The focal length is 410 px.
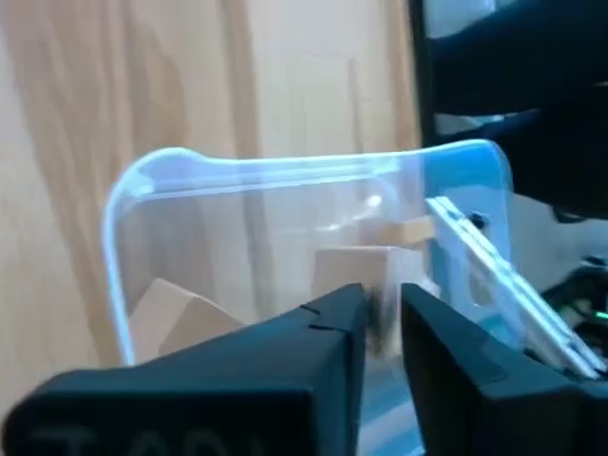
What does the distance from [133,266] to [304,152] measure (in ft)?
0.363

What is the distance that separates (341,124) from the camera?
0.846ft

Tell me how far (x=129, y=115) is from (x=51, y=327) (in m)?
0.096

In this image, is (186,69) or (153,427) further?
(186,69)

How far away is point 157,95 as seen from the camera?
7.88 inches

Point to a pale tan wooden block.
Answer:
(345, 266)

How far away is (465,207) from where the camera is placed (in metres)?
0.321

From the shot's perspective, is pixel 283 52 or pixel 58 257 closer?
pixel 58 257

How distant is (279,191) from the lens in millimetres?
233

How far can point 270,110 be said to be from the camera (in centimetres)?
23.1

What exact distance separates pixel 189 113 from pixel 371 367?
0.602 ft

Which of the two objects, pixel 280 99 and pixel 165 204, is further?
pixel 280 99

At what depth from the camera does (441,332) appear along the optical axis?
2.87 inches

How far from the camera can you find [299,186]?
0.790 ft

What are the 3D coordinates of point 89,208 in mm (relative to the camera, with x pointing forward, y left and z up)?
(185, 92, 8)

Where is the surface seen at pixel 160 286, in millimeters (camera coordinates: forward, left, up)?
(185, 62, -26)

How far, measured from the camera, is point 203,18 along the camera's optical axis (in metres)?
0.212

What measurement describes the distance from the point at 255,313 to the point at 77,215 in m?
0.096
